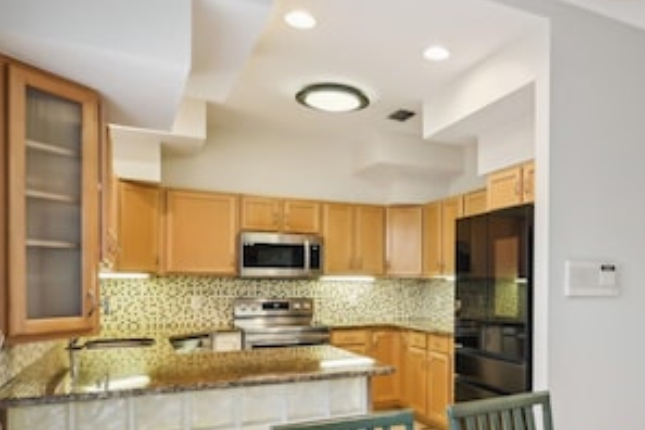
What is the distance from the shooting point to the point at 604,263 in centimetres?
282

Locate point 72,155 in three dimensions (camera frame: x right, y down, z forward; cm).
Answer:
(-94, -21, 262)

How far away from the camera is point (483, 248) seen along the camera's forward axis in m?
3.50

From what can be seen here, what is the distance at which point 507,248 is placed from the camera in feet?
10.4

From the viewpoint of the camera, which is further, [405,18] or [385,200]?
[385,200]

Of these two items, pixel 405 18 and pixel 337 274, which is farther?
pixel 337 274

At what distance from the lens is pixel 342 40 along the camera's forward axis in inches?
137

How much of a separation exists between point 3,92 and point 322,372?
1534 mm

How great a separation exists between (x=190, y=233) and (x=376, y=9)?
3111 millimetres

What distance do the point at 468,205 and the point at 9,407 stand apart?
3610mm

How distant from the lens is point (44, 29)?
2245 millimetres

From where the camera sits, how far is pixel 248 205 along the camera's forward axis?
5719 millimetres

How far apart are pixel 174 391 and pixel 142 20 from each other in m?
1.42

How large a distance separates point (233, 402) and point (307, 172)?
12.2 ft

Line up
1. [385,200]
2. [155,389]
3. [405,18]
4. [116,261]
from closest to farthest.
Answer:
[155,389], [405,18], [116,261], [385,200]

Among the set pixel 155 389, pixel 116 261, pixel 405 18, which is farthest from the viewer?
pixel 116 261

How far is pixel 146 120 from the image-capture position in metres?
3.12

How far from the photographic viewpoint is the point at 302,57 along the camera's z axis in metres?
3.82

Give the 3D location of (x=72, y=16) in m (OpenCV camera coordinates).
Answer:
(-0.78, -0.64, 2.27)

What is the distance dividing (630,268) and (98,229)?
2695 mm

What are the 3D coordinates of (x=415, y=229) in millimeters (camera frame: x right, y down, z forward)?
(1017, 161, 5790)

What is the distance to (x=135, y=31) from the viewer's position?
91.4 inches

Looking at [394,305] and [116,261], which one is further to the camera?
[394,305]
